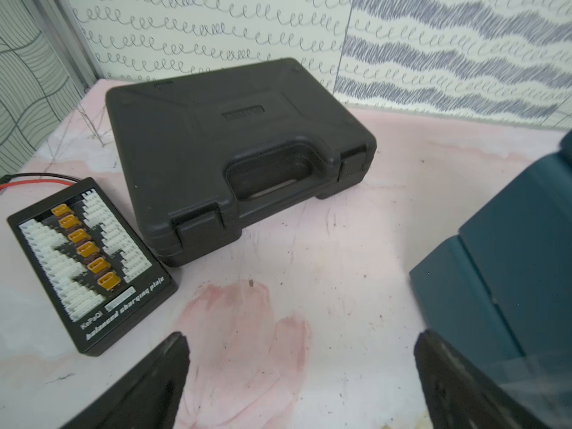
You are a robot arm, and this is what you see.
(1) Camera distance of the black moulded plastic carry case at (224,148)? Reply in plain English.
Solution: From the viewpoint of this photo, the black moulded plastic carry case at (224,148) is 221mm away.
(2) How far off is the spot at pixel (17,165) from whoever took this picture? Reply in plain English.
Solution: The depth of the spot at pixel (17,165) is 313mm.
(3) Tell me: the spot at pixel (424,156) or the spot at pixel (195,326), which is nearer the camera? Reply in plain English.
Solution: Between the spot at pixel (424,156) and the spot at pixel (195,326), the one more in the foreground is the spot at pixel (195,326).
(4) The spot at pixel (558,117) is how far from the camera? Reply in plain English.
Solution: The spot at pixel (558,117) sits 412mm from the camera.
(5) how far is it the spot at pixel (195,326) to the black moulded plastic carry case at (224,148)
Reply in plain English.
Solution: As the crow flies, the spot at pixel (195,326) to the black moulded plastic carry case at (224,148) is 142mm.
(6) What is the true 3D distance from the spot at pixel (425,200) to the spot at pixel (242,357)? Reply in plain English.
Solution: Measured point to point, the spot at pixel (425,200) and the spot at pixel (242,357) are 255mm apart.
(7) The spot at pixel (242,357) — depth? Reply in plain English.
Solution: In camera coordinates, the spot at pixel (242,357) has a depth of 190mm.
